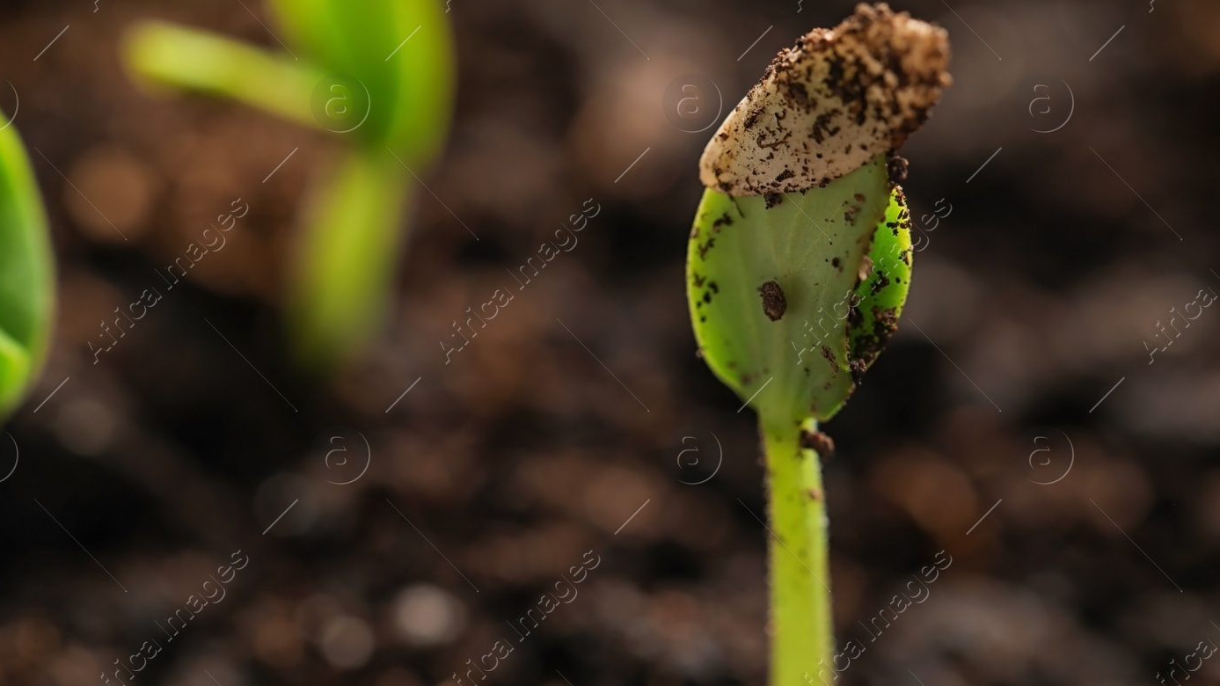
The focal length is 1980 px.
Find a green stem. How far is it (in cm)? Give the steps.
Location: (349, 253)
Edge pixels: (321, 363), (375, 155)
Apparent span = √((375 − 321)² + (363 − 155)²) = 215 px
True span ≈ 1.4 cm
Distance from the camera = focal length × true span ÷ apparent span = 1980 × 1.4 ÷ 215 = 12.9 cm
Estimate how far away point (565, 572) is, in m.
0.119
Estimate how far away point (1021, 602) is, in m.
0.118
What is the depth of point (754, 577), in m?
0.120
